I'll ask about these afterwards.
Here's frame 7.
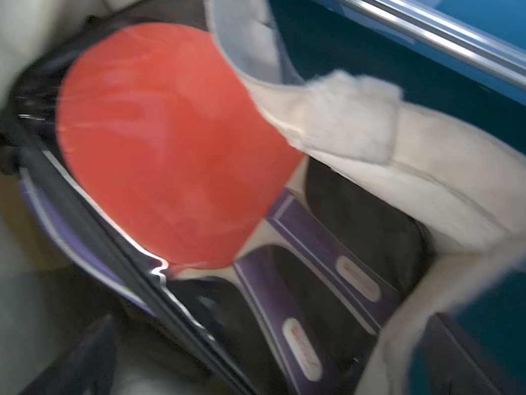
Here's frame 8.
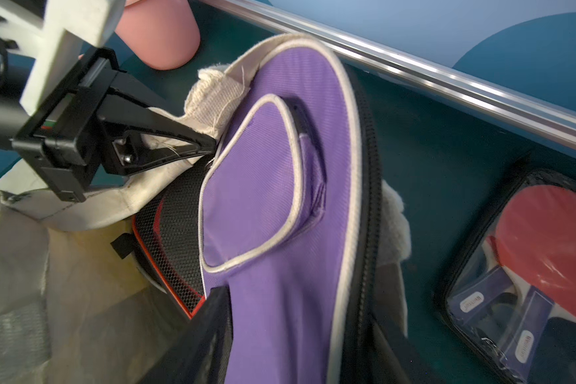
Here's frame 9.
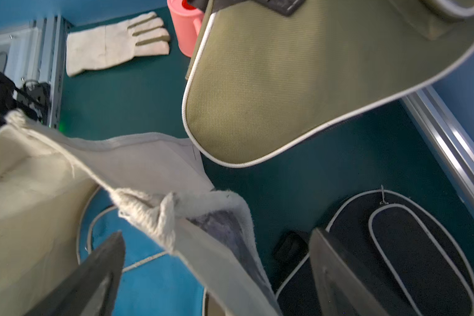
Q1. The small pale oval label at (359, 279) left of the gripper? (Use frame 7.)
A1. No.

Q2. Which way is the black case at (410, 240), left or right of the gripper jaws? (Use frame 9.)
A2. Right.

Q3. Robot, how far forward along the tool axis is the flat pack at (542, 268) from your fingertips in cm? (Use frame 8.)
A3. 14.8 cm.

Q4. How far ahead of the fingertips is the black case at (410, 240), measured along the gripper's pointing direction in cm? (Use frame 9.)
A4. 15.0 cm.

